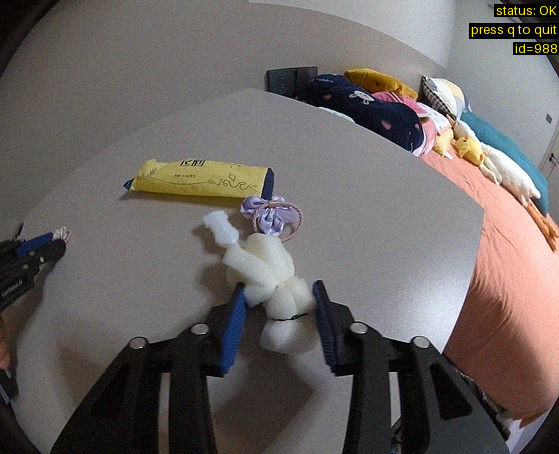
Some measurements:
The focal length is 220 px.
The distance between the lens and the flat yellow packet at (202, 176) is seventeen centimetres.
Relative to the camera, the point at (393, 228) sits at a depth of sixteen centimetres.
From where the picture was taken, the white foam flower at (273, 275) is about eleven centimetres away.
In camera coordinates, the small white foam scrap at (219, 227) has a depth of fifteen centimetres.
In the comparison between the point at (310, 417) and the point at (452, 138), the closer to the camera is the point at (310, 417).
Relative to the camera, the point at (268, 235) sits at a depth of twelve centimetres.
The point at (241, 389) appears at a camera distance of nine centimetres.
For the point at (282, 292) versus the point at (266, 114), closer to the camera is the point at (282, 292).
